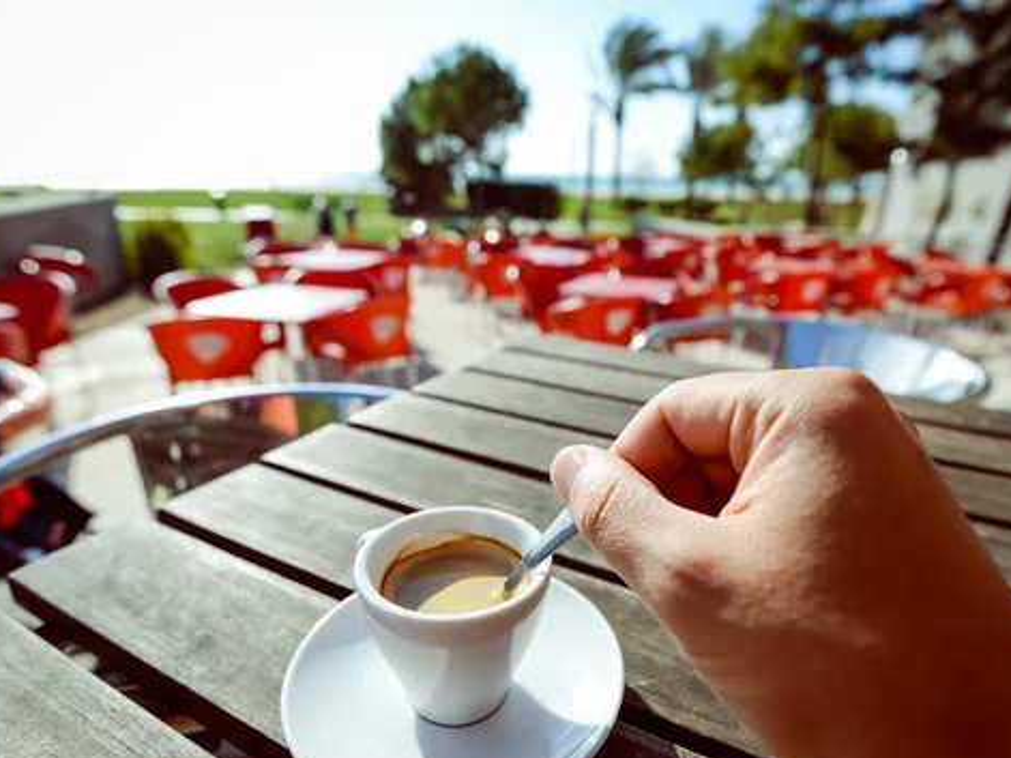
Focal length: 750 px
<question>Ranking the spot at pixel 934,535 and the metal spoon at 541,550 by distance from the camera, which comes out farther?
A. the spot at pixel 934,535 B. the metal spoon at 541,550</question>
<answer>B</answer>
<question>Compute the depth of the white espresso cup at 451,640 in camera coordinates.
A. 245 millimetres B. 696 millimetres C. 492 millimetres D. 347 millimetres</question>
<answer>A</answer>
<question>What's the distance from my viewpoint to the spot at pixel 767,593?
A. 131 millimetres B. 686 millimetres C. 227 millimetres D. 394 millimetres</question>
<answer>C</answer>
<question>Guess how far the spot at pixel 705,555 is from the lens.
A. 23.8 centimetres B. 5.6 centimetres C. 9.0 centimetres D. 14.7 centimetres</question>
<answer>A</answer>
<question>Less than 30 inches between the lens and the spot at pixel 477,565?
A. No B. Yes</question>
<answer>B</answer>
